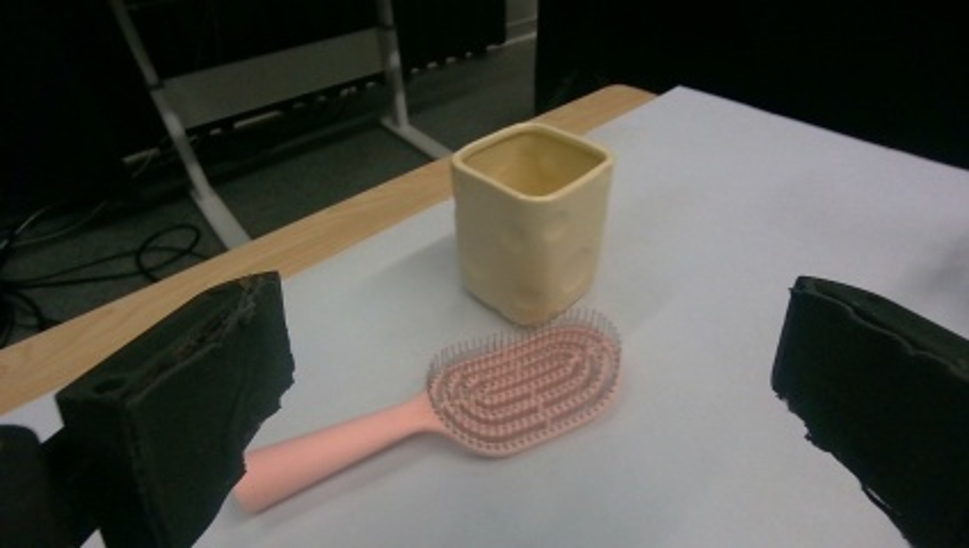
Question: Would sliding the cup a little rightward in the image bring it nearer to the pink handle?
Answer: No

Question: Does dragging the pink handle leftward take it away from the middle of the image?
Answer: Yes

